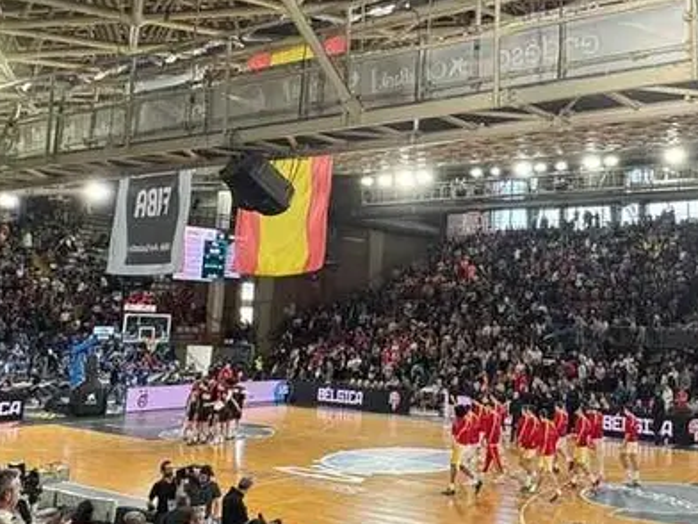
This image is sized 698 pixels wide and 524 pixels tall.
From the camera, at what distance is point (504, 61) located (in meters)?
8.88

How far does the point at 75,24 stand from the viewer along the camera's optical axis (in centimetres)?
1355

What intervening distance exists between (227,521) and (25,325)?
27.7 meters

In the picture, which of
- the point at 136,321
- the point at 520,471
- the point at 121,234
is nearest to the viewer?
the point at 121,234

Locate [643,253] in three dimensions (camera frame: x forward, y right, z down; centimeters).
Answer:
(3275, 1146, -27)

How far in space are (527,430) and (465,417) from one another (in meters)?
1.24

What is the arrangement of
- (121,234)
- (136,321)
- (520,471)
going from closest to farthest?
(121,234) < (520,471) < (136,321)

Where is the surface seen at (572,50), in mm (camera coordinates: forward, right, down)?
(8260, 2181, -2052)

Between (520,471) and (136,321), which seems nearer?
(520,471)

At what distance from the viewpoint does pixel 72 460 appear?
827 inches

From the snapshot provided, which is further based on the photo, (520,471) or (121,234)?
(520,471)

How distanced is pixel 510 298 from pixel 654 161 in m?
7.77

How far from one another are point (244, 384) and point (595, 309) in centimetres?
1260

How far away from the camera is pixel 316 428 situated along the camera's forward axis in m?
26.5

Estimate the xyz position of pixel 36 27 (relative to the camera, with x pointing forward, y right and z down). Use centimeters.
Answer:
(1401, -424, -340)

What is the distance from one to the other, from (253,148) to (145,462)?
11270 mm

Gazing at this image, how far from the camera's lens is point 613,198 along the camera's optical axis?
34.6 metres

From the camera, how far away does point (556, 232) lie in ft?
120

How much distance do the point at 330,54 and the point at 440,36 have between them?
1432 mm

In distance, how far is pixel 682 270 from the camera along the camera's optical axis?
30.8 m

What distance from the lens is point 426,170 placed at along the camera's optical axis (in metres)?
24.0

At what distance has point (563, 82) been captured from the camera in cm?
825
